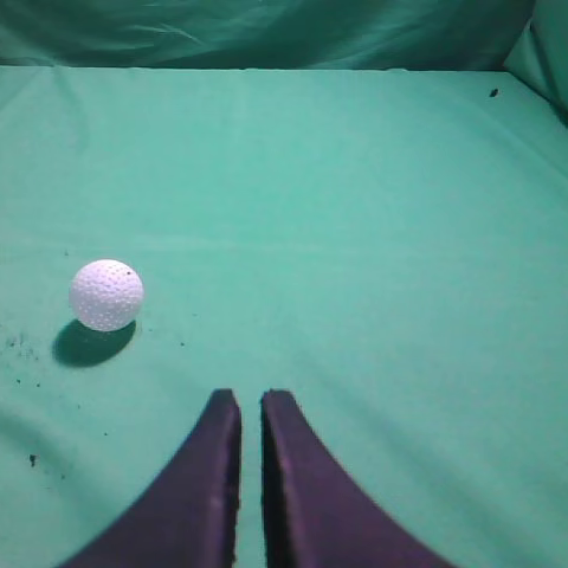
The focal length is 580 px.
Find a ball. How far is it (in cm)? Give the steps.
Location: (104, 289)
Edges: (70, 295), (143, 295)
Apparent span = 143 − 70 = 73 px
True span ≈ 3.9 cm
Depth = focal length × true span ÷ apparent span = 580 × 3.9 ÷ 73 = 31.0 cm
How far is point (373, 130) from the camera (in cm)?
51.9
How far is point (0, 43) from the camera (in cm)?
62.5
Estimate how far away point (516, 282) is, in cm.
35.4
